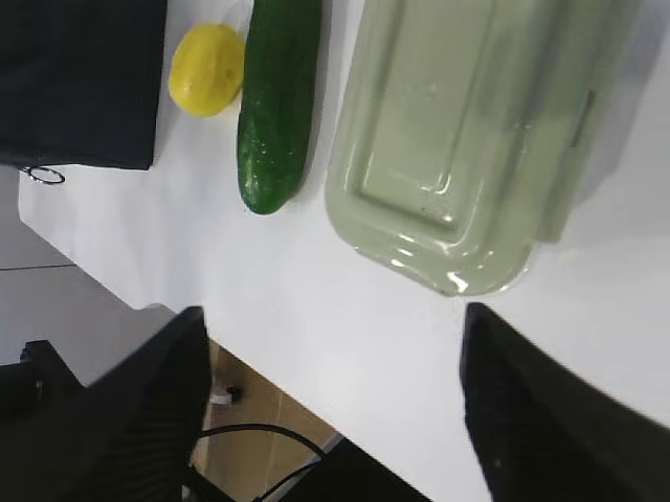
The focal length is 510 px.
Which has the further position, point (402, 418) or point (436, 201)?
point (402, 418)

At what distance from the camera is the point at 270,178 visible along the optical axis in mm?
307

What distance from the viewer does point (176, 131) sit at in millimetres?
445

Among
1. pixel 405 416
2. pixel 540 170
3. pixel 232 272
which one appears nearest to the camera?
pixel 540 170

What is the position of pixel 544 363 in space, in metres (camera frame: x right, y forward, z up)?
(0.036, 0.091, -0.023)

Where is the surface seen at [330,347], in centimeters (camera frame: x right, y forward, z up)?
(-0.4, 31.3, -7.1)

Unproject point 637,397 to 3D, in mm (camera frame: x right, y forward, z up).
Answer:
(114, 197, -63)

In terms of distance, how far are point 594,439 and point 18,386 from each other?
0.67 meters

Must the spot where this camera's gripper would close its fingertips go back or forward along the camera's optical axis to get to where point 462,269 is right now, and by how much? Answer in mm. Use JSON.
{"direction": "forward", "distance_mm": 64}

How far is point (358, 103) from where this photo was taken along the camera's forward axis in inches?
8.59

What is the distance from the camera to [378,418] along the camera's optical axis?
0.29 meters

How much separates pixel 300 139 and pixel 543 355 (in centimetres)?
23.2

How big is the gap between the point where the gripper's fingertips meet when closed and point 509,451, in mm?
46

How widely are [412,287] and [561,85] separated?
0.442ft

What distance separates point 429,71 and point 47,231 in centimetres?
65.2

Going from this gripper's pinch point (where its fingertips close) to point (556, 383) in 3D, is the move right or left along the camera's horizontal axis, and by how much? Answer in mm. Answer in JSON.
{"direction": "right", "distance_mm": 37}

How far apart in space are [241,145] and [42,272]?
45.76 inches

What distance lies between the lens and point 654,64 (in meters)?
0.19

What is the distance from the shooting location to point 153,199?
477mm

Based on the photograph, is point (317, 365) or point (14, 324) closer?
point (317, 365)

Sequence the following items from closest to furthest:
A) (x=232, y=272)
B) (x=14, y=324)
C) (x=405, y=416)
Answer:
1. (x=405, y=416)
2. (x=232, y=272)
3. (x=14, y=324)

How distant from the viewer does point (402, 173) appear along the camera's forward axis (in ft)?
0.67

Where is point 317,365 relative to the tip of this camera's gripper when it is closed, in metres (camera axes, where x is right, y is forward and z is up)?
(-0.011, 0.200, -0.058)

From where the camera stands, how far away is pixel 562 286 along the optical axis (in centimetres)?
21.6

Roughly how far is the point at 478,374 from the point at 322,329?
219mm

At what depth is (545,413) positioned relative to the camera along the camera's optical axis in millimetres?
76

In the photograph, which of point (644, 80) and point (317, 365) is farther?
point (317, 365)
